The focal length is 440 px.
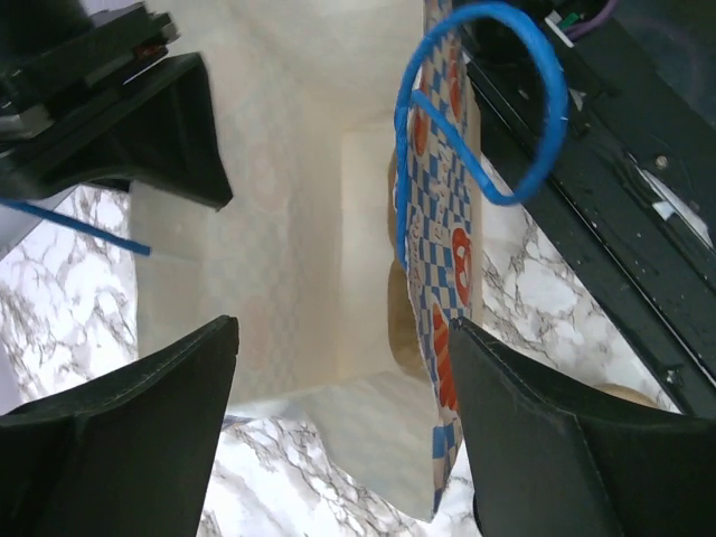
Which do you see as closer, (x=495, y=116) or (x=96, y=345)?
(x=495, y=116)

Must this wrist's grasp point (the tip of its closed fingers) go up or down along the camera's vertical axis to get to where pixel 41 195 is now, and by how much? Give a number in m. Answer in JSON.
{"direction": "up", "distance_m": 0.044}

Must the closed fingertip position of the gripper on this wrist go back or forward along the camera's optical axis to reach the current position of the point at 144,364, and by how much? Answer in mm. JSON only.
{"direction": "back", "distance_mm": 48}

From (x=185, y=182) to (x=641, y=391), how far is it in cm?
39.4

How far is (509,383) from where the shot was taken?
3.56 inches

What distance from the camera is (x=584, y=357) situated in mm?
392

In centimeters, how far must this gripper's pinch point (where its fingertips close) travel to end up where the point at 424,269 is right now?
7.8

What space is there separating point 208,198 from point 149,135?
48mm

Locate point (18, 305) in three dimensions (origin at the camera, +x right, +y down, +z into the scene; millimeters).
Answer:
(-516, 48, 652)

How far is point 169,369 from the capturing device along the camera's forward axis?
0.319 ft

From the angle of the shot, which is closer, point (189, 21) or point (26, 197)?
point (26, 197)

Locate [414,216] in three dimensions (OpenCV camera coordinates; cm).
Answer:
(2.6, -2.7, 20.9)

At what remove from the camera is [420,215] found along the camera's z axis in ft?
0.708

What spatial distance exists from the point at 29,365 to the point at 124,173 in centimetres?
62.7

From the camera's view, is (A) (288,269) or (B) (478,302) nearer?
(A) (288,269)

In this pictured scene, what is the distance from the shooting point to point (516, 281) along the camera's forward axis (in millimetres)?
417

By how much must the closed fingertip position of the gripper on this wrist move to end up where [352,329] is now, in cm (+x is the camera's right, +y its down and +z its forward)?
(-0.2, 4.1, 32.0)

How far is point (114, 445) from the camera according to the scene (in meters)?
0.075

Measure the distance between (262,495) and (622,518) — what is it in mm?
505

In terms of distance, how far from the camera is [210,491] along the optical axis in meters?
0.513

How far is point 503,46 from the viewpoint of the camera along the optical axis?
1.295ft

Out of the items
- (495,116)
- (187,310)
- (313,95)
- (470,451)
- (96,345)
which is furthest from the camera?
(96,345)

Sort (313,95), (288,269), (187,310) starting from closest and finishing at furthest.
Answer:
(187,310) < (288,269) < (313,95)

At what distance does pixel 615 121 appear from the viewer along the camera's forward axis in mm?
397

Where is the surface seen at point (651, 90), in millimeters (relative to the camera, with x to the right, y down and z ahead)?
(261, -165, 388)

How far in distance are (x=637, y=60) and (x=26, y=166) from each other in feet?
1.537

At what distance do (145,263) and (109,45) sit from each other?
10.7 cm
